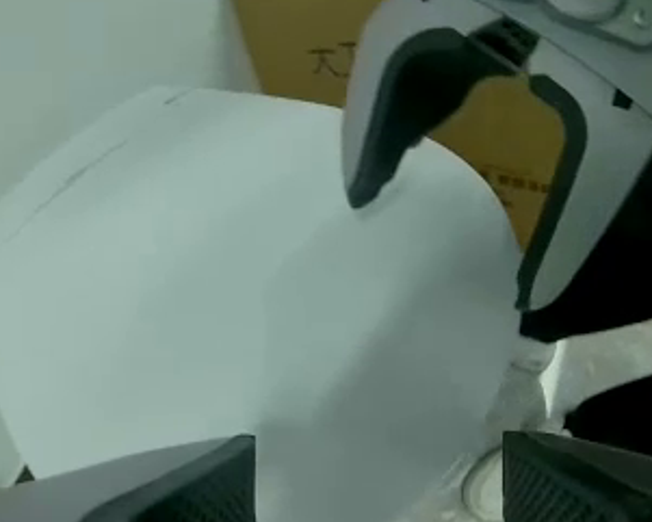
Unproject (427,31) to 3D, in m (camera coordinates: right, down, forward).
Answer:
(0.038, -0.094, 0.114)

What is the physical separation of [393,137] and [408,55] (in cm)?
3.7

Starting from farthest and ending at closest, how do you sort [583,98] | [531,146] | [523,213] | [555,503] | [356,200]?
[523,213] → [531,146] → [356,200] → [583,98] → [555,503]

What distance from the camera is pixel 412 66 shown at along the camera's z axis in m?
0.13

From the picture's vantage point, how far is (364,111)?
0.14 meters

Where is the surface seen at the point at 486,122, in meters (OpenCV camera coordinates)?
(0.284, -0.259, 0.529)

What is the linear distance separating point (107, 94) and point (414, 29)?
0.68m

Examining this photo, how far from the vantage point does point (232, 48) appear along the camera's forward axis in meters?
0.74

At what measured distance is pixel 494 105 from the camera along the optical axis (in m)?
0.50

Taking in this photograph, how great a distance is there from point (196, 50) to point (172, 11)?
0.10 meters

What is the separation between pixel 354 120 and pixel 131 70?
677 millimetres

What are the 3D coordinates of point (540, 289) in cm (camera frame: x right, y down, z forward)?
(8.5, 1.1, 11.3)

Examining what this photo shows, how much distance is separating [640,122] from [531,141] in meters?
0.52

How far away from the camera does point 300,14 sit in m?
0.61

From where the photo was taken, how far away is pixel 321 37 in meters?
0.62

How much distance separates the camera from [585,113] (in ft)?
0.29

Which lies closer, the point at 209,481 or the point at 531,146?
the point at 209,481

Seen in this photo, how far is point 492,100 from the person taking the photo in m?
0.49

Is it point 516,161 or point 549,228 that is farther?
point 516,161

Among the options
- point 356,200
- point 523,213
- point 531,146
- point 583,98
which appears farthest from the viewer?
point 523,213

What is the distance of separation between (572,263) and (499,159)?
0.56m

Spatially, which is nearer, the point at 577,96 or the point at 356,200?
the point at 577,96

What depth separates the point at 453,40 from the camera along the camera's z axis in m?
0.11
